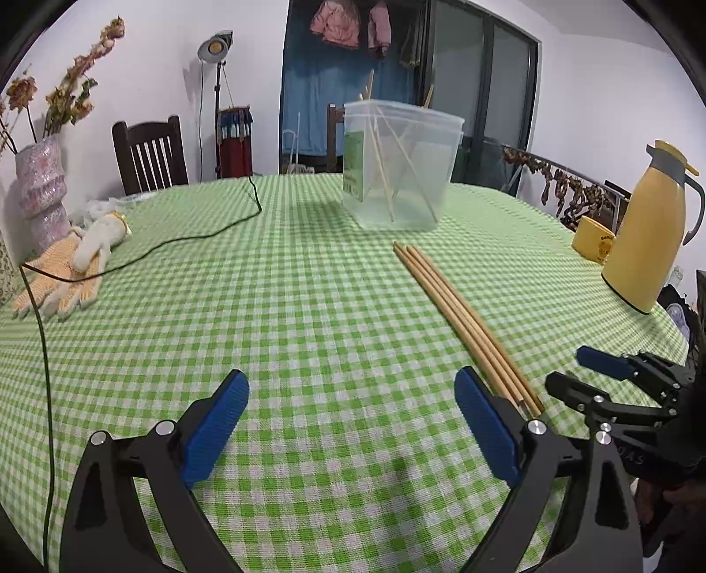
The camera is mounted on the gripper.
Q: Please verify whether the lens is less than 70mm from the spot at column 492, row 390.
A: No.
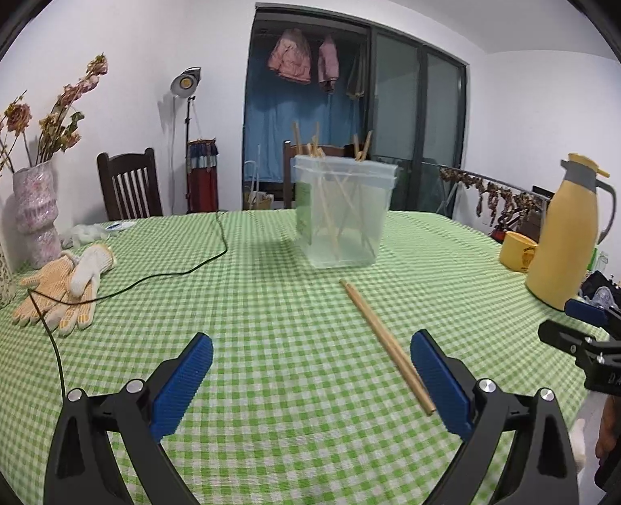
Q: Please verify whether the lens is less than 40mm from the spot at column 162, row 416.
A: No.
